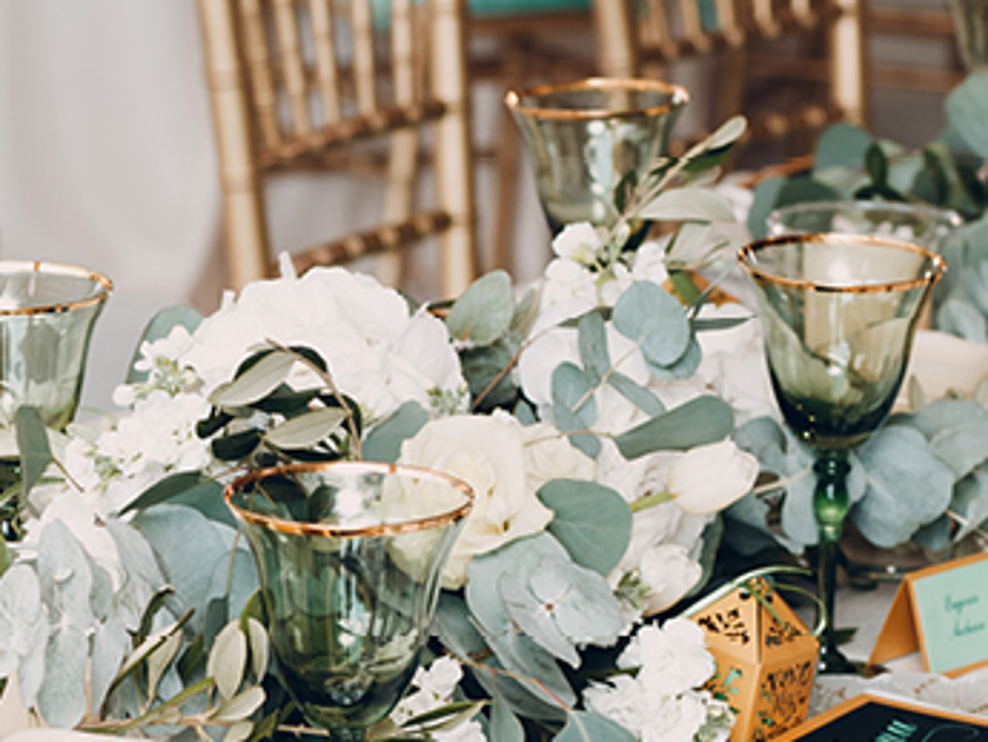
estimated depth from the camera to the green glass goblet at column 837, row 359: 1.73 m
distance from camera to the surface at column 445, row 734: 1.52 m
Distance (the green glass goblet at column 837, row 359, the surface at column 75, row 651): 0.46 m
